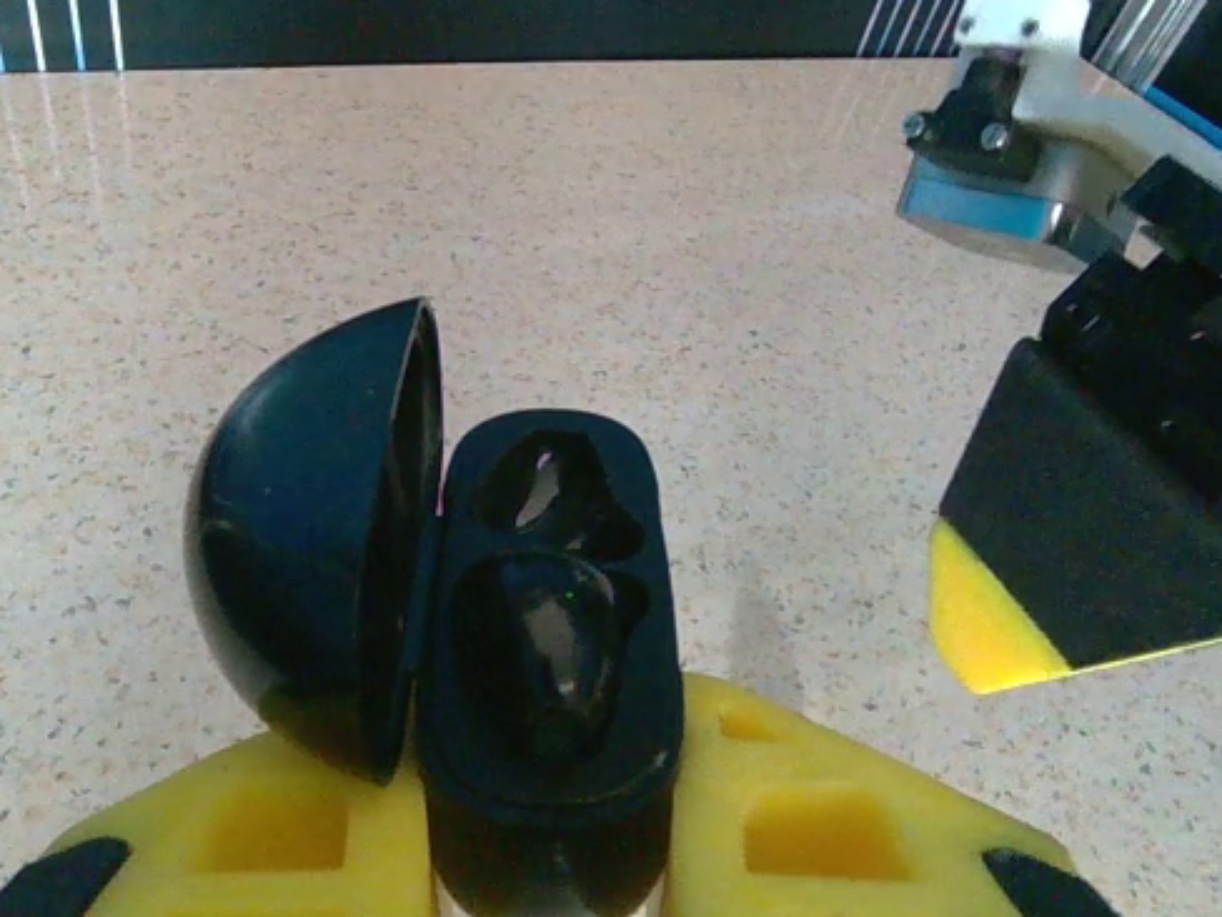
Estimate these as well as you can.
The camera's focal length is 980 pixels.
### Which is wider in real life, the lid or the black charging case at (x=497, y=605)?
the black charging case

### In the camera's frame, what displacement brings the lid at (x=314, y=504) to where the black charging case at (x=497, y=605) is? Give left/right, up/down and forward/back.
1.3 cm to the right, 0.7 cm down, 0.1 cm back

